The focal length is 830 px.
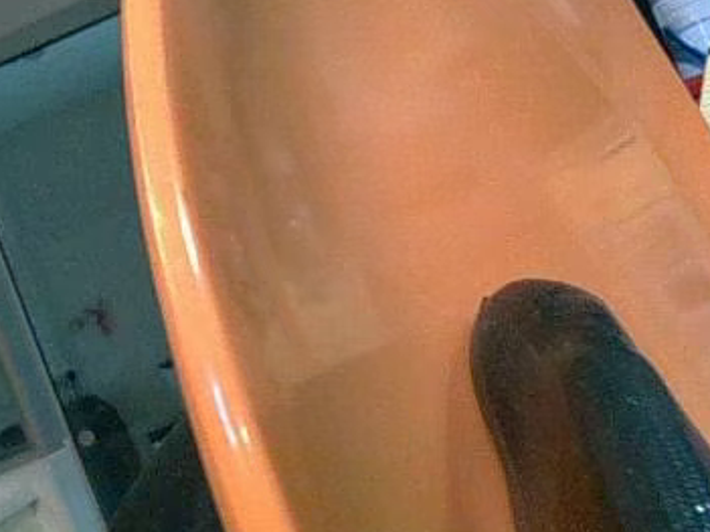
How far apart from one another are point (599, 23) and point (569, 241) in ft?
0.225

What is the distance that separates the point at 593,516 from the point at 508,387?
0.023 meters

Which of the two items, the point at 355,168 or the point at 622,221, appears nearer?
the point at 355,168

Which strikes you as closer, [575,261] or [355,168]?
[355,168]

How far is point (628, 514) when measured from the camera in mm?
61

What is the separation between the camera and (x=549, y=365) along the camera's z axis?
0.078 metres

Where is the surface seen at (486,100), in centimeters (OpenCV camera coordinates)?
(2.1, -2.7, 13.5)

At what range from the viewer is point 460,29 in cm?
13.5

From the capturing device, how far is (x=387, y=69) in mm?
118

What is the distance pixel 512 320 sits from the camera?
3.47 inches

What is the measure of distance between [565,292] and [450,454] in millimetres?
22

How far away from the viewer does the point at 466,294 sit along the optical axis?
110 millimetres

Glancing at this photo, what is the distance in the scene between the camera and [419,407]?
0.302 ft

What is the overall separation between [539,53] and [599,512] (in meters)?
0.108

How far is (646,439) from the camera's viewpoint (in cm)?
6.6

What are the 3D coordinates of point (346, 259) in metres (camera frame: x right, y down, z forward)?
(-0.001, -0.001, 0.095)

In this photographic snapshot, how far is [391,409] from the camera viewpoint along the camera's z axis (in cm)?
8.8

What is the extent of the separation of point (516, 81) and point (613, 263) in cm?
3.6

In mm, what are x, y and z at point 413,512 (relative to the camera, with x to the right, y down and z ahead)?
(6, 25, 83)
